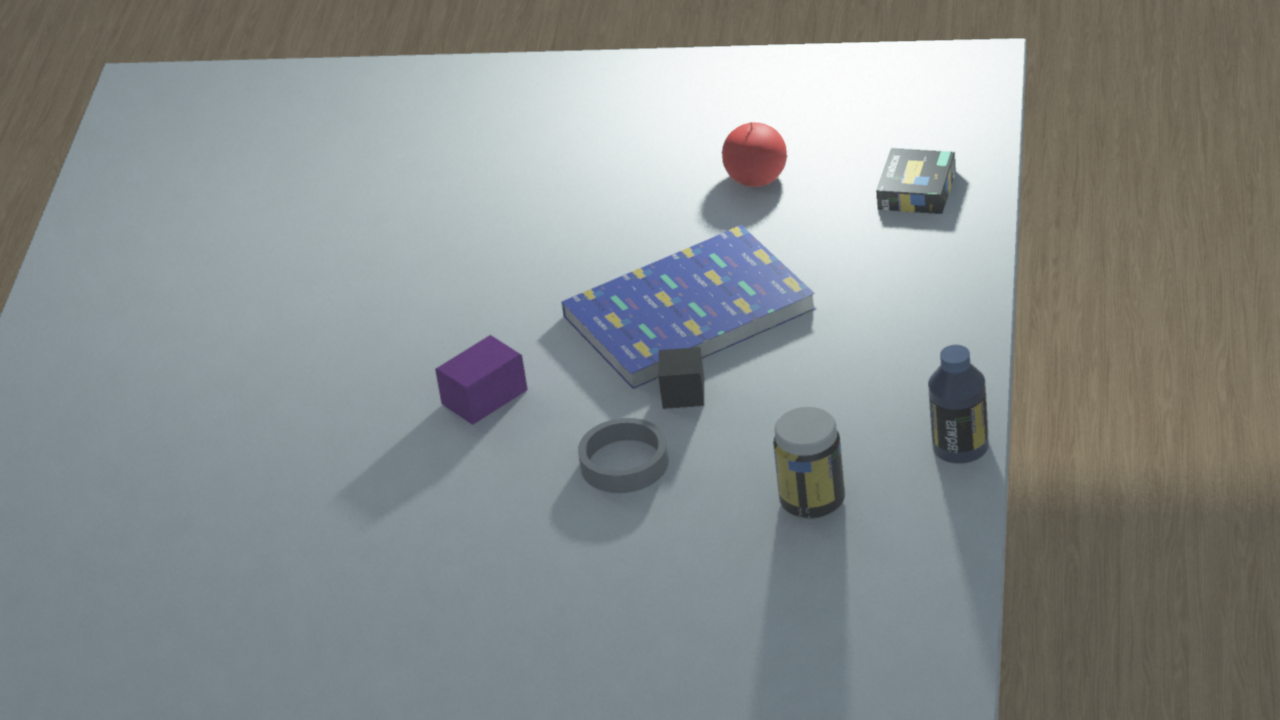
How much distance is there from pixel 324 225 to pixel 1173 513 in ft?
4.434

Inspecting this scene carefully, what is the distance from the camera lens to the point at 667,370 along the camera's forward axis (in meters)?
3.560

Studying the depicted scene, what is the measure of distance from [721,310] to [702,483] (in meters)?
0.261

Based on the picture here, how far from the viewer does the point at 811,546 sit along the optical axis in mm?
3387

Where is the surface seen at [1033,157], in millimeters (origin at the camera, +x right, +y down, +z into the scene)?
(613, -316, 5301)

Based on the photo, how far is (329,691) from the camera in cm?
329.7

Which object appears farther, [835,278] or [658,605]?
[835,278]

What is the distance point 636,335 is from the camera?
143.66 inches

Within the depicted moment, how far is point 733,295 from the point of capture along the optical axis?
12.092 feet

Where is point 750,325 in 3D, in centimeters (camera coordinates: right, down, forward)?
(11.9, -3.7, 365.2)

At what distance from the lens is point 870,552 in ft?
11.059

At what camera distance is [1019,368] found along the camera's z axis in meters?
4.900

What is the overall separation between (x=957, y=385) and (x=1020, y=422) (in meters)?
1.416

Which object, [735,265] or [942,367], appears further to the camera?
[735,265]

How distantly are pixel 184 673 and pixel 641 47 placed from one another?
250.8 cm

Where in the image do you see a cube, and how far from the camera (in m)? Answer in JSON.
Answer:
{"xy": [681, 377], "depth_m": 3.554}

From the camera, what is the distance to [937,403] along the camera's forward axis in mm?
3424

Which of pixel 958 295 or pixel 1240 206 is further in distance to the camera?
pixel 1240 206
